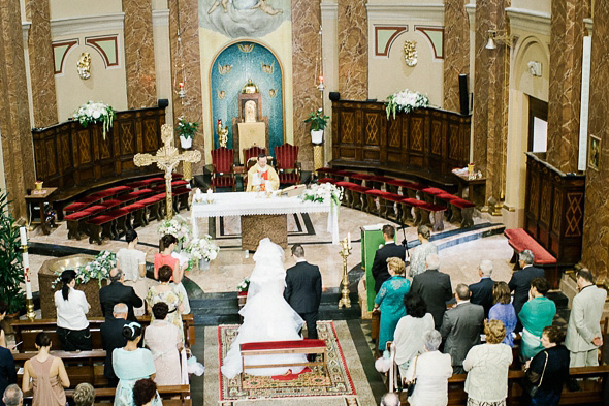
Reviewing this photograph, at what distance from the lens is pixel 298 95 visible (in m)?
21.8

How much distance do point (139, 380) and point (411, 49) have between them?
1452cm

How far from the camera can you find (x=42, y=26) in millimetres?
18573

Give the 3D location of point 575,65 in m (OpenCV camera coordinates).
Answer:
(4.00, -2.03, 13.81)

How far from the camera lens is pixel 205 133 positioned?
22024 millimetres

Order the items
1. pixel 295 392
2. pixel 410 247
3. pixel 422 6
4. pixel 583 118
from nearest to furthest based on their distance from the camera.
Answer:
pixel 295 392, pixel 583 118, pixel 410 247, pixel 422 6

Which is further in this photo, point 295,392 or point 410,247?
point 410,247

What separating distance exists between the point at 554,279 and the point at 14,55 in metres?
10.5

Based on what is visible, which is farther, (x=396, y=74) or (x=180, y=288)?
(x=396, y=74)

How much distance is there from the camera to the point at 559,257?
14079mm

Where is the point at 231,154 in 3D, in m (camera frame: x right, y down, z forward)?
(-1.70, -1.13, 21.37)

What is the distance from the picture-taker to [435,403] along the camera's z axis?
908 cm

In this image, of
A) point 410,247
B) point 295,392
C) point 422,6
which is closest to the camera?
point 295,392

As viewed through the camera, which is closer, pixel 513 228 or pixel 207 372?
pixel 207 372

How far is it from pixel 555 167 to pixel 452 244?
291 cm

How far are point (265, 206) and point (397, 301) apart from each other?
15.3 ft

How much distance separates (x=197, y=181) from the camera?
21.4 metres

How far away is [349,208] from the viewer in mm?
19735

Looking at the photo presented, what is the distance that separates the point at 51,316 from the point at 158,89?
9.46 metres

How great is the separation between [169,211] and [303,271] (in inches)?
211

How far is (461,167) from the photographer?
18976 mm

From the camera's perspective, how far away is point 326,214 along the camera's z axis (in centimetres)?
1885

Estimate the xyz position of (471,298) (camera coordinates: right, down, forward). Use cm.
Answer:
(194, 111, 1083)
